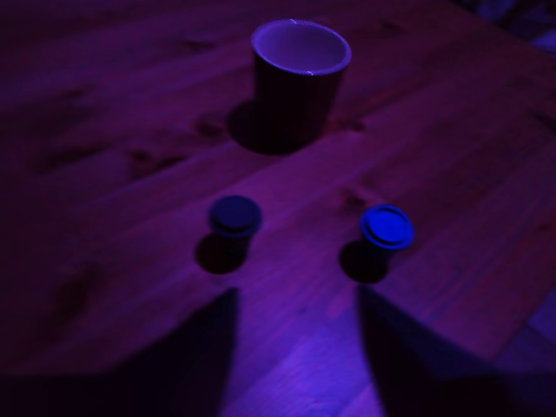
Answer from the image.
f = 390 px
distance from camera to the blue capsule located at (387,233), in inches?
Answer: It's roughly 10.7 inches from the lens.
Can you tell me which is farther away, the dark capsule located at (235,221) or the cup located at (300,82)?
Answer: That's the cup.
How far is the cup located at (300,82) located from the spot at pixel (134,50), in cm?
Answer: The distance is about 23.3 centimeters.
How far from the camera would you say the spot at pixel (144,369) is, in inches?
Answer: It's roughly 3.1 inches from the lens.
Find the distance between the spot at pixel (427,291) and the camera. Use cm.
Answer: 29.3 centimeters from the camera.
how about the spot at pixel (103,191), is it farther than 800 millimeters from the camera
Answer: No.
